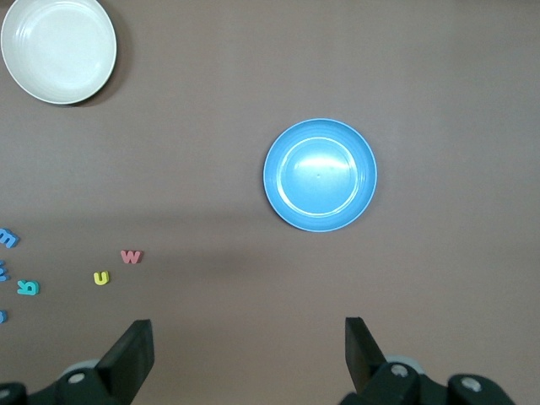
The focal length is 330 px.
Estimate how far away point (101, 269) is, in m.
0.609
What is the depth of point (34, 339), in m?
0.622
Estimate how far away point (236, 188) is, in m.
0.596
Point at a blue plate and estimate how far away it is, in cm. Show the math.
Location: (319, 177)
Edge pixels: (279, 215), (360, 135)
Apparent size = √((360 - 279)² + (215 - 135)²) = 114 px
Real size ≈ 19.9 cm
Depth = focal length × real size / apparent size = 330 × 19.9 / 114 = 57.6 cm
